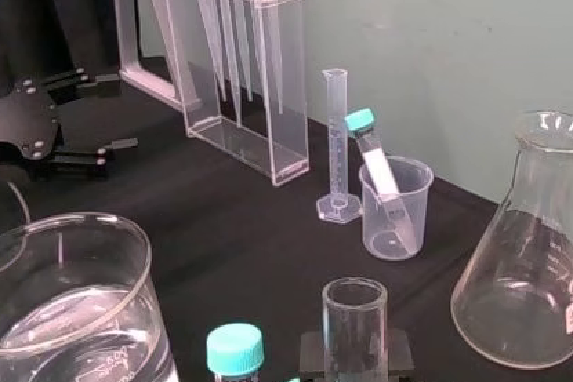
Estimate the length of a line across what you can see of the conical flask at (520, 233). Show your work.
Actual size ≈ 15.5 cm
Edge pixels: (514, 365), (527, 113)
Apparent size = √((527 − 514)² + (365 − 113)²) = 252 px
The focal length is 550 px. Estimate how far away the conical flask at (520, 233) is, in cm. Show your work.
Depth = focal length × actual size ÷ apparent size = 550 × 15.5 ÷ 252 = 33.8 cm
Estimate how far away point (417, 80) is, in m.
0.83
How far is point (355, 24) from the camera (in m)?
0.89
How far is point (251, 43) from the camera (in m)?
0.52
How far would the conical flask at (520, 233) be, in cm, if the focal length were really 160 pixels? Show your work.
Depth = focal length × actual size ÷ apparent size = 160 × 15.5 ÷ 252 = 9.8 cm
